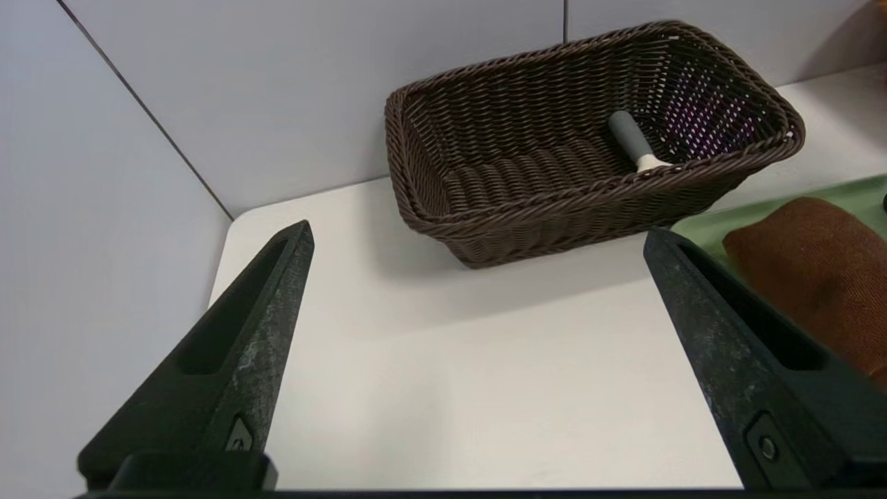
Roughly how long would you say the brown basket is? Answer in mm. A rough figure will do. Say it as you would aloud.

Two hundred ninety-six millimetres

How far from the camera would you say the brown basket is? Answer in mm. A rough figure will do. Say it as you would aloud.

Four hundred forty-nine millimetres

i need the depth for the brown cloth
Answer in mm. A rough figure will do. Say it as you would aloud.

Two hundred eighty-nine millimetres

